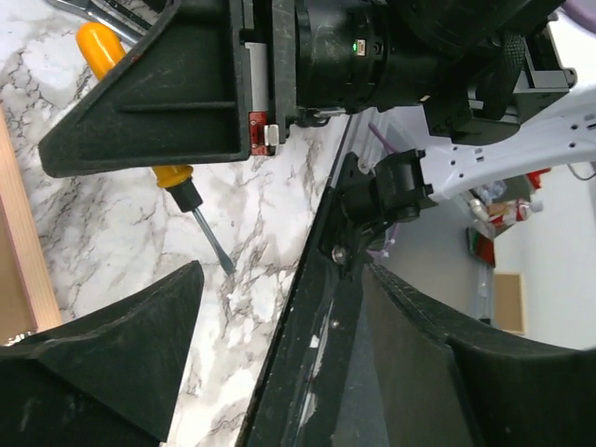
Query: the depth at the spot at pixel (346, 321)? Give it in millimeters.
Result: 516 millimeters
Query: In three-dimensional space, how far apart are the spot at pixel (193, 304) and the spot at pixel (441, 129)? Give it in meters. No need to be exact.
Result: 0.18 meters
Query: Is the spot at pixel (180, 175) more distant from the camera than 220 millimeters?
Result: No
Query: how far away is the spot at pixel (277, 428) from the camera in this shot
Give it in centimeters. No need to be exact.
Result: 40 centimeters
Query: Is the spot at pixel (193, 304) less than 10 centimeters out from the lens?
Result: No
